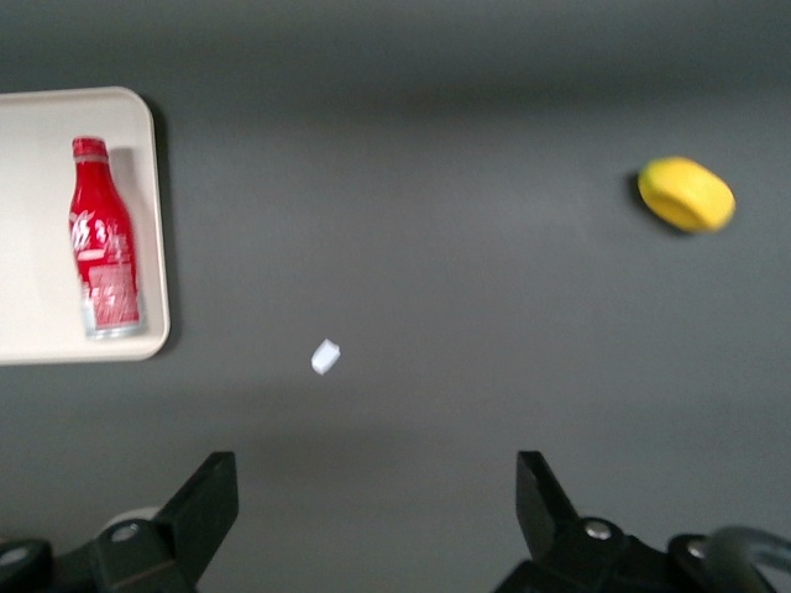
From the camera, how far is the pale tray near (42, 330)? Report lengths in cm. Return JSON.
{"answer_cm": 48.1}
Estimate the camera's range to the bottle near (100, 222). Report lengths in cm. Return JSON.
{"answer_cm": 43.9}
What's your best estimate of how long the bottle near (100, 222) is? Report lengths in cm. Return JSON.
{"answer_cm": 18.8}
